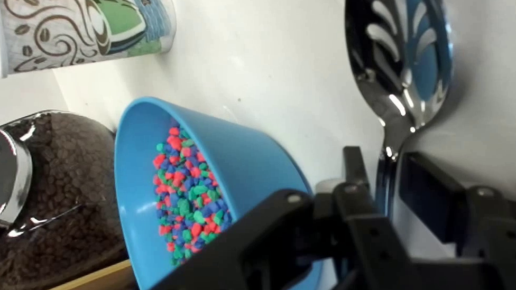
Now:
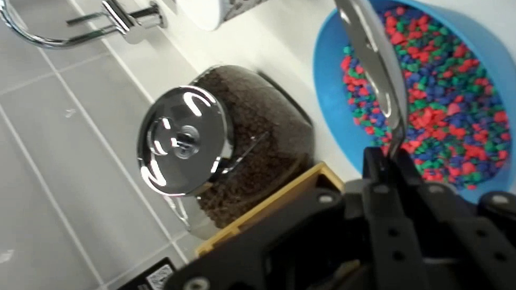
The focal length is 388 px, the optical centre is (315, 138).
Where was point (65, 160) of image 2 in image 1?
out of view
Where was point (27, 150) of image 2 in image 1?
out of view
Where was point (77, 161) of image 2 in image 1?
out of view
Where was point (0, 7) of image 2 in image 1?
out of view
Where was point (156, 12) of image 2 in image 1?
hidden
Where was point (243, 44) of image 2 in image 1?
[106, 95]
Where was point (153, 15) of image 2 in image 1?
hidden
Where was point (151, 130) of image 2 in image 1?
out of view
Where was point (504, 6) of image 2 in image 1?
[319, 157]
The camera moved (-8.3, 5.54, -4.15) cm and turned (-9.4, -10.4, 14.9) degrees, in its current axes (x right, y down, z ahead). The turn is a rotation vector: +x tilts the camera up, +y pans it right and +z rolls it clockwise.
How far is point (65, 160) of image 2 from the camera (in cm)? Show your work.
Same point in image 1: out of view, so can't triangulate
Depth: about 61.9 cm
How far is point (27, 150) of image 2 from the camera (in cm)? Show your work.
Same point in image 1: out of view, so can't triangulate
Depth: about 61.8 cm
